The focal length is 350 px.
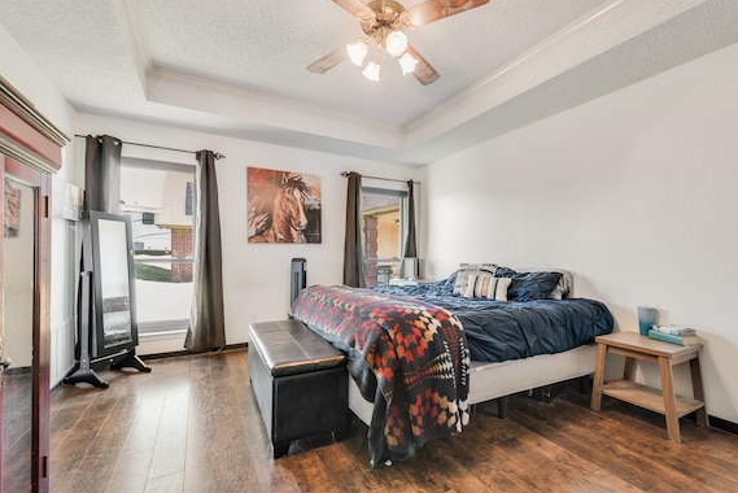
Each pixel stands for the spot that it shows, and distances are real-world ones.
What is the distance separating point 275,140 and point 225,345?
2437 millimetres

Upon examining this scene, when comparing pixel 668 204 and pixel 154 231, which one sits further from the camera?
pixel 154 231

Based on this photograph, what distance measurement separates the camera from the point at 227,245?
411 centimetres

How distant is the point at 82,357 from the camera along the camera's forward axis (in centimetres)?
301

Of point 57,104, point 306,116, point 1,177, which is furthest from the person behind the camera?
point 306,116

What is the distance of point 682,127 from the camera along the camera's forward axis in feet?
7.82

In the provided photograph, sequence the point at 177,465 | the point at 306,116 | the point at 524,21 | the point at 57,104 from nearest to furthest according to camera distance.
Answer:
1. the point at 177,465
2. the point at 524,21
3. the point at 57,104
4. the point at 306,116

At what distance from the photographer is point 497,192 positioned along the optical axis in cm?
397

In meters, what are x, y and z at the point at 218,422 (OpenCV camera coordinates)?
(-0.98, 1.15, 2.32)

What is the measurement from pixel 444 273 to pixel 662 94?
2953 millimetres

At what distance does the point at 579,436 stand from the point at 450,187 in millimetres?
3309

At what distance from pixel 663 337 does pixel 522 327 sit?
3.25ft

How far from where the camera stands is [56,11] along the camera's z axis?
2.07 meters

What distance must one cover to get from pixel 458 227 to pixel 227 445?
3.51m

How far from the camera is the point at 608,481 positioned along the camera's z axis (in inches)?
64.3

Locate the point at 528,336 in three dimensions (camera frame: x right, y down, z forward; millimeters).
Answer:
(1068, 601, 2282)

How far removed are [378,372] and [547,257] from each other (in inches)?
94.7

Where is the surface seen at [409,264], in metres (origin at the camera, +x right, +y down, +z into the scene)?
(0.60, 0.25, 5.04)

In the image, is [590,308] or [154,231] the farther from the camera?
[154,231]

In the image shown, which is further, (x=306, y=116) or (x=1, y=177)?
(x=306, y=116)

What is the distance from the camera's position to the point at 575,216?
3.12 m

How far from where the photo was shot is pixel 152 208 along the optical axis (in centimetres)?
398

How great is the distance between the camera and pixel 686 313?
2341mm
